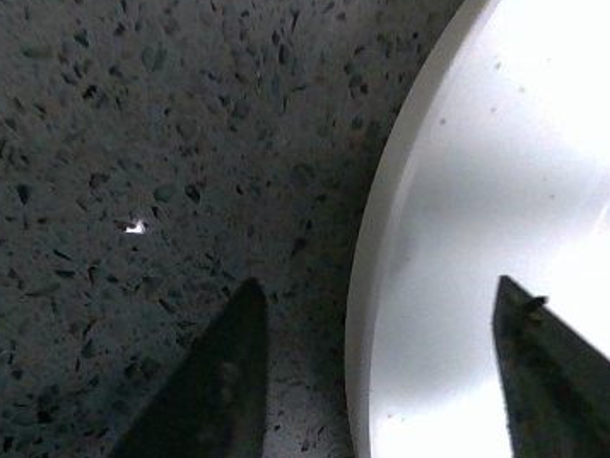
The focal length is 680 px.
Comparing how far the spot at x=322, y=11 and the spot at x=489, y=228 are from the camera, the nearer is the spot at x=322, y=11.
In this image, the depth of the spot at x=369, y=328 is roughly 98 millimeters.
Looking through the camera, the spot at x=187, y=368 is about 82 millimeters away.
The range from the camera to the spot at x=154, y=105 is 93 millimeters.
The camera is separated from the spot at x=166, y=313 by 101 millimeters.
